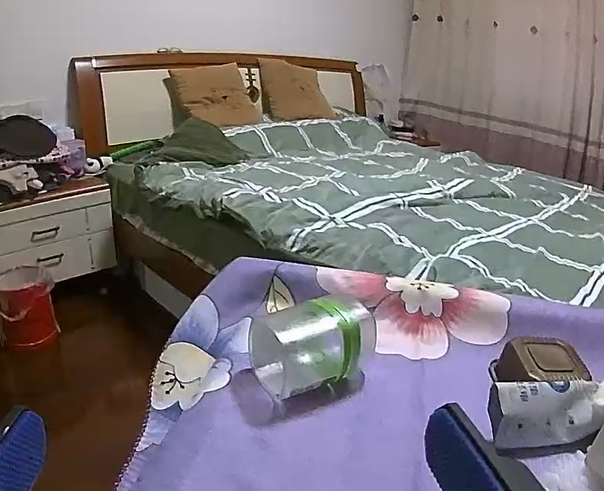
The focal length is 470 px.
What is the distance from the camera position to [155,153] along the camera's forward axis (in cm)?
186.1

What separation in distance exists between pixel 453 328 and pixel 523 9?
3.33 metres

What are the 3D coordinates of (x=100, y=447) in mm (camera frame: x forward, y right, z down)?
(1163, -561, 574)

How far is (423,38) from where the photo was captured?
3399 millimetres

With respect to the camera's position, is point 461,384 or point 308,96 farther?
point 308,96

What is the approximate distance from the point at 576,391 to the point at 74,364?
1.62m

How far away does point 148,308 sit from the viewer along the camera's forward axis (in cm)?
191.7

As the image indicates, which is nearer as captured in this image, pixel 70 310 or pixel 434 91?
pixel 70 310

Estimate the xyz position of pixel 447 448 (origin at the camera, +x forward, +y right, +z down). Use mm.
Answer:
(100, 35, 46)

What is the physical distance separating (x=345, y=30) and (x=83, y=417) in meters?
2.88

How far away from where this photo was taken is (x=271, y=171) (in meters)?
1.74

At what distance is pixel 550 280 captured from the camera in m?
0.92

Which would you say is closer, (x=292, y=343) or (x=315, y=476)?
(x=315, y=476)

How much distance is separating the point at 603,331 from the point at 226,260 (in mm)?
1100

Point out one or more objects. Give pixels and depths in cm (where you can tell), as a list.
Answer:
- green band (352, 341)
- blue-and-white wrapper (540, 400): 25.2 cm
- brown box (544, 360): 29.8 cm

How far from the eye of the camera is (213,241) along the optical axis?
1382mm

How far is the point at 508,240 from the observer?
1.18 m

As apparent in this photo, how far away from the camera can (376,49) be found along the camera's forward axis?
3289mm
